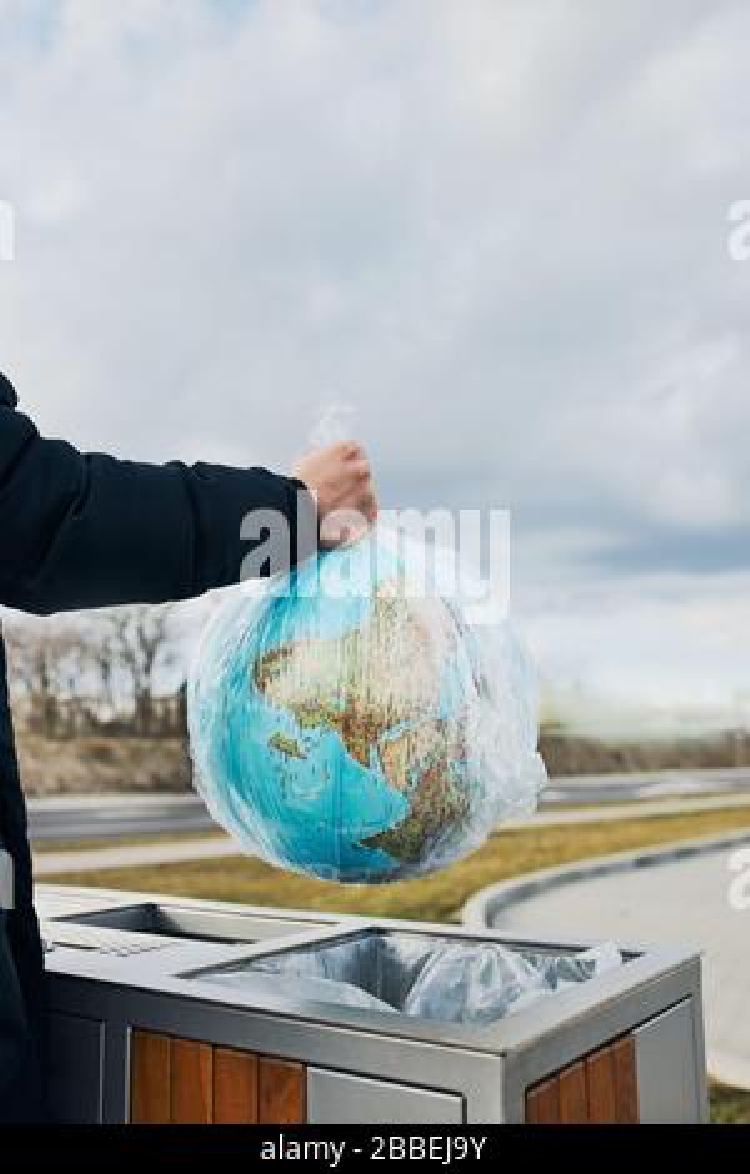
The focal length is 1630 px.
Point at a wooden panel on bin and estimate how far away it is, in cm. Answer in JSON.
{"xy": [588, 1090], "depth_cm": 174.0}
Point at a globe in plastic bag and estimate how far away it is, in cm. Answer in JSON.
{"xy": [361, 718], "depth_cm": 182.5}
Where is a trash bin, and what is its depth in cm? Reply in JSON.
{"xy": [358, 1017], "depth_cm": 171.2}
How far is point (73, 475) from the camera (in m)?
1.72
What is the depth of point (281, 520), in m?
1.83
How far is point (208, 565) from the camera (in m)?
1.78
